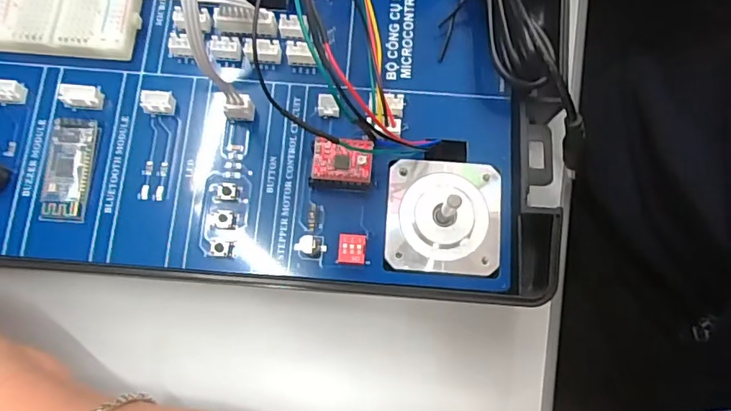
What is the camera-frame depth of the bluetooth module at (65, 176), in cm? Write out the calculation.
Opposite edges: (77, 118), (60, 220)
True size across the view ≈ 3.8 cm
Apparent size = √((77 − 60)² + (220 − 118)²) = 103 px
Focal length ≈ 520 px
Distance = focal length × true size ÷ apparent size = 520 × 3.8 ÷ 103 = 19.2 cm
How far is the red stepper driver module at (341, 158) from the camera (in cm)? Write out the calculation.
Opposite edges: (311, 161), (372, 161)
True size across the view ≈ 2.1 cm
Apparent size = 372 − 311 = 61 px
Distance = focal length × true size ÷ apparent size = 520 × 2.1 ÷ 61 = 17.9 cm
